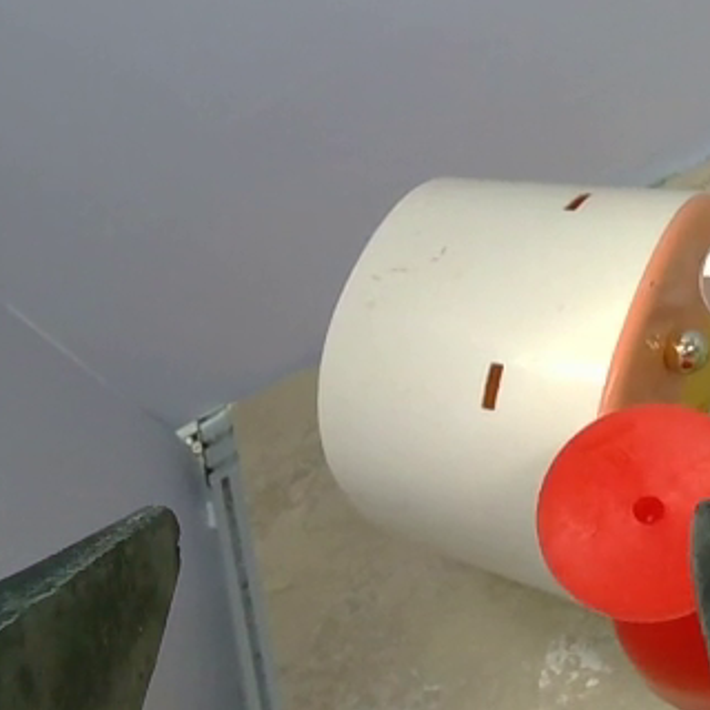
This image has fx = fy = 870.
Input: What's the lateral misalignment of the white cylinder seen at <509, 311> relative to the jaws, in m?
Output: 0.024 meters to the right
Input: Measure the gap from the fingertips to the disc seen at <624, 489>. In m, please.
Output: 0.153 meters
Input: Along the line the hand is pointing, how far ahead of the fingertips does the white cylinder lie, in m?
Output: 0.222 meters
